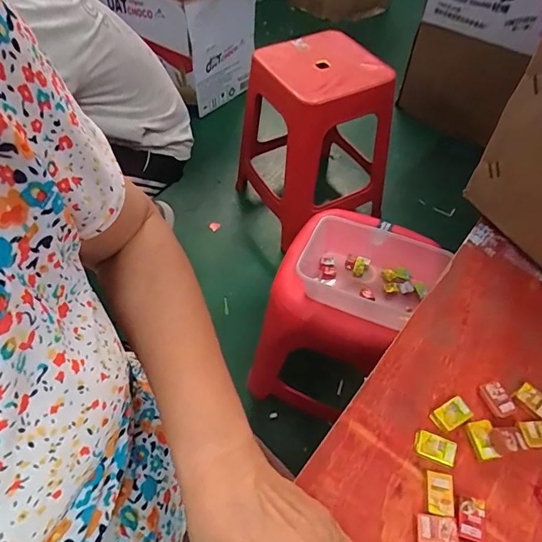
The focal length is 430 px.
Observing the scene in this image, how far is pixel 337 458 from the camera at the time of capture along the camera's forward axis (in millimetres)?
299

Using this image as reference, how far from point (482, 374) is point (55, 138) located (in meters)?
0.34

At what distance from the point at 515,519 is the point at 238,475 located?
18.7 centimetres

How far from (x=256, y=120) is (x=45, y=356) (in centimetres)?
101.5

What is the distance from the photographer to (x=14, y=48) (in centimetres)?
18.8

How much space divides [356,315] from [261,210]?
0.69 meters

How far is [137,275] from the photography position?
307mm

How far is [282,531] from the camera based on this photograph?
21.9 centimetres

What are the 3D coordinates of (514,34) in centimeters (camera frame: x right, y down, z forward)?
(71.1, -69.1, 124.5)

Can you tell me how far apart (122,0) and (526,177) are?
4.531 feet

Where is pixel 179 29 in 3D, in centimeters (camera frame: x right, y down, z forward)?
(-27.9, -73.3, 129.7)

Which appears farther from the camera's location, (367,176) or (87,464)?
(367,176)

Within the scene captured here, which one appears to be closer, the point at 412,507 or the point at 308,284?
the point at 412,507

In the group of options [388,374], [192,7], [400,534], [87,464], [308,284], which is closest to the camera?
[87,464]

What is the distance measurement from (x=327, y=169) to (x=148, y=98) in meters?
0.69

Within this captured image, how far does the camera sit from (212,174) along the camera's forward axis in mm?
1437

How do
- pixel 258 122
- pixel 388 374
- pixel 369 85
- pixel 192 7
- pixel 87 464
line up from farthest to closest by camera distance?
pixel 192 7
pixel 258 122
pixel 369 85
pixel 388 374
pixel 87 464

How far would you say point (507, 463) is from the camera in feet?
0.96

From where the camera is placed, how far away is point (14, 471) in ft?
0.66

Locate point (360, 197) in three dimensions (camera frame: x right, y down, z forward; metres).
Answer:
(0.263, -0.215, 1.255)

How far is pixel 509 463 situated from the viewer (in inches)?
11.54

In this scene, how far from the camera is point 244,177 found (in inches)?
50.96

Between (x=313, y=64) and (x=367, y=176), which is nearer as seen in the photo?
(x=313, y=64)
